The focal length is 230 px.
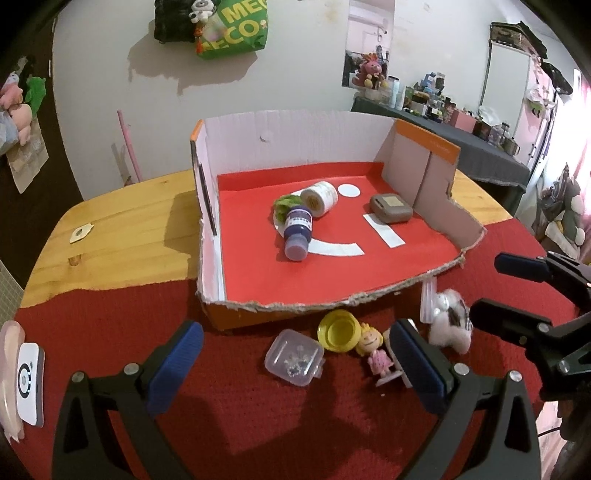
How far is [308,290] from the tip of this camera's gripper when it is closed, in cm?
5.9

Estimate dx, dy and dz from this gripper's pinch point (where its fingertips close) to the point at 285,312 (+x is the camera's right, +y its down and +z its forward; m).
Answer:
(-0.007, 0.001, 0.013)

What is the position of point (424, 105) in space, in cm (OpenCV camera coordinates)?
(69.4, -81.3, 87.9)

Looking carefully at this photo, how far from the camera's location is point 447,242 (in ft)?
0.750

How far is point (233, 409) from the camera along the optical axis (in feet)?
0.406

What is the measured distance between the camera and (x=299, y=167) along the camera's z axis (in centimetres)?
30.1

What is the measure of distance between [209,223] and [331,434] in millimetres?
222

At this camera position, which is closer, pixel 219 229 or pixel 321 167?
pixel 219 229

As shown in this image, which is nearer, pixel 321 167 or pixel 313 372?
pixel 313 372

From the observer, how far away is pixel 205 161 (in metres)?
0.213

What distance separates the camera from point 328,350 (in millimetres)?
158

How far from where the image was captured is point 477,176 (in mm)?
794

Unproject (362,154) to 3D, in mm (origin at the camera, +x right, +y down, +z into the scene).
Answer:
(101, -155, 311)

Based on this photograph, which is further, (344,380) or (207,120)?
(207,120)

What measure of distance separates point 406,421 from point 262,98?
1.321 metres

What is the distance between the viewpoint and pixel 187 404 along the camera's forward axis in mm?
121

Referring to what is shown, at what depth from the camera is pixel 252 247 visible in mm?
225

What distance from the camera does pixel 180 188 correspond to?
323 millimetres

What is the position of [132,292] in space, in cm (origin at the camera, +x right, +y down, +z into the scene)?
(-16.3, 3.6, 18.0)

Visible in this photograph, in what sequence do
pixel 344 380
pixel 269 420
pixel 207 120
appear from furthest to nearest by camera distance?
pixel 207 120 → pixel 344 380 → pixel 269 420

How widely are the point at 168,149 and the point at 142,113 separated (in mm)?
283

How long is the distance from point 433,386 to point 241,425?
12.1cm

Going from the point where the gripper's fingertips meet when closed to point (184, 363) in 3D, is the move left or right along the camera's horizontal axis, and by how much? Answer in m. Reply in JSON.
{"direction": "left", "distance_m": 0.049}

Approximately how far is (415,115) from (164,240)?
119.6cm

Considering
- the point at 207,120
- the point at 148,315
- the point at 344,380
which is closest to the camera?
the point at 344,380

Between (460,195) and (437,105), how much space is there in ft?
3.486

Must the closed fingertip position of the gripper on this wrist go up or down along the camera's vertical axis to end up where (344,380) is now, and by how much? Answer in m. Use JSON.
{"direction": "down", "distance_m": 0.054}
